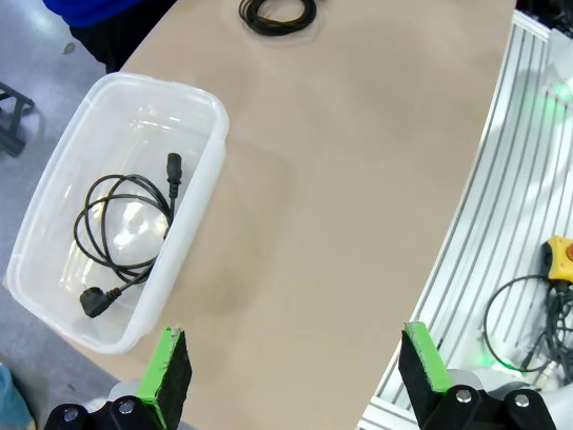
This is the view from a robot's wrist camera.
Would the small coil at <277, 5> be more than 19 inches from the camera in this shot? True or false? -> True
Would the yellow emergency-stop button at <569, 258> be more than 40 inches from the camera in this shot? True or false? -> False
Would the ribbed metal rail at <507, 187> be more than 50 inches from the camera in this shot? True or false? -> False
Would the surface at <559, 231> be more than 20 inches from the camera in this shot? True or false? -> True
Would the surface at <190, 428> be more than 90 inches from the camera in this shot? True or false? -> False
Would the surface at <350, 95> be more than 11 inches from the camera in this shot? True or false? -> True
